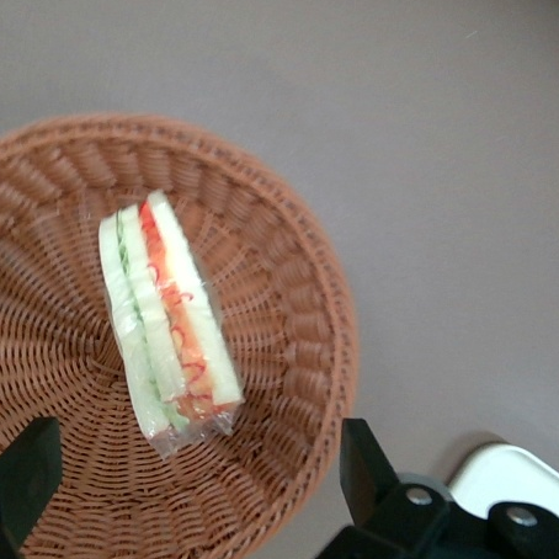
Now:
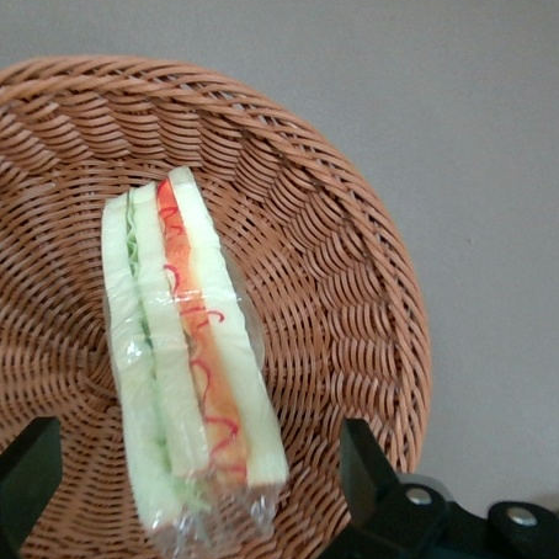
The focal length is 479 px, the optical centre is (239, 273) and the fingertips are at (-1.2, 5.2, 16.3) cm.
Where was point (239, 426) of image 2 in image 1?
[205, 366]
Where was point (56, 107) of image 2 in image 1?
[58, 153]
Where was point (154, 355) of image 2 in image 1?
[144, 325]
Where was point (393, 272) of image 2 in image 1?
[322, 260]
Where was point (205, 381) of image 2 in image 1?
[180, 339]
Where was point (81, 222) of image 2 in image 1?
[82, 238]
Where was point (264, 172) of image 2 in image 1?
[220, 191]
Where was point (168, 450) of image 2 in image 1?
[157, 385]
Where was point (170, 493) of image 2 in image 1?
[160, 412]
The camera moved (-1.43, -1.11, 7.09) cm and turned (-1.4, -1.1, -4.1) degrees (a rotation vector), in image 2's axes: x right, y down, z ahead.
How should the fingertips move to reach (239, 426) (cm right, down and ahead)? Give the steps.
In image 1: (205, 366)
Lens distortion: small
With the camera's turn undone = (205, 366) rotated by (1.4, 1.1, 4.1) degrees = (208, 351)
Parallax in y = 351 - 426 = -75 px
Pixels from centre = 351 - 273 = 78 px
Depth = (focal length × move down - pixels from centre × move ahead) / parallax = (479 × (-1.11) - 78 × 7.09) / (-75) = (-531.69 - 553.02) / (-75) = -1084.71 / (-75) = 14.5 cm
Right of the camera = (x - centre x) × depth / focal length = (239 - 239) × 14.5 / 479 = 0.0 cm
Down from the camera = (y - centre y) × depth / focal length = (426 - 273) × 14.5 / 479 = 4.6 cm
From the fingertips = (right, down, depth) - fingertips = (0.0, 4.6, 14.5) - (-1.2, 5.2, 16.3) = (1.2, -0.6, -1.8) cm
Between the fingers? yes
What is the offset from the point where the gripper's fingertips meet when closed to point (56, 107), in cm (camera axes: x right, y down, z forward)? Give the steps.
In image 1: (58, 153)
Lens distortion: small
With the camera's turn undone = (58, 153) rotated by (1.4, 1.1, 4.1) degrees = (77, 129)
Parallax in y = 129 - 107 = 22 px
Pixels from centre = 129 - 273 = -144 px
Depth = (focal length × move down - pixels from centre × move ahead) / parallax = (479 × (-1.11) - (-144) × 7.09) / 22 = (-531.69 - (-1020.96)) / 22 = 489.27 / 22 = 22.2 cm
Right of the camera = (x - centre x) × depth / focal length = (56 - 239) × 22.2 / 479 = -8.5 cm
Down from the camera = (y - centre y) × depth / focal length = (107 - 273) × 22.2 / 479 = -7.7 cm
From the fingertips = (right, down, depth) - fingertips = (-8.5, -7.7, 22.2) - (-1.2, 5.2, 16.3) = (-7.3, -12.9, 5.9) cm
Between the fingers? no
